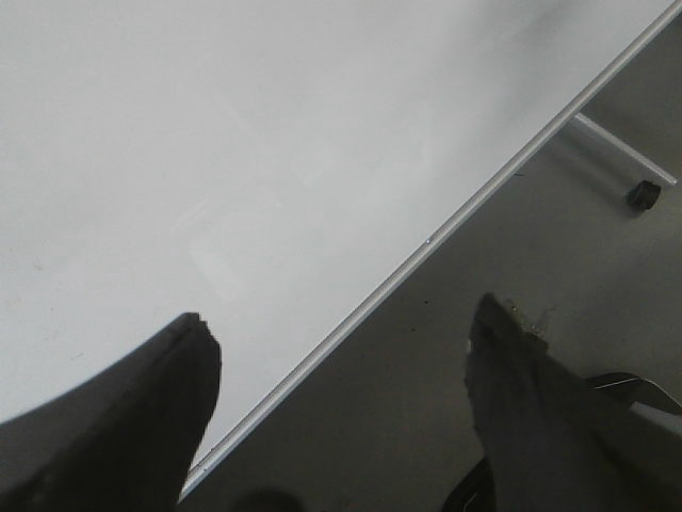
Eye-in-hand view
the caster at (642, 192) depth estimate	1.188 metres
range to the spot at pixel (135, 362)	0.091 metres
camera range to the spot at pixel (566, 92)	0.517 metres
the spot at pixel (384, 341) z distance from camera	1.153 metres
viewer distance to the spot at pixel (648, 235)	1.190 metres
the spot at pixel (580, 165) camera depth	1.265 metres
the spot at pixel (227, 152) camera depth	0.352 metres
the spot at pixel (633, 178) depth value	1.236 metres
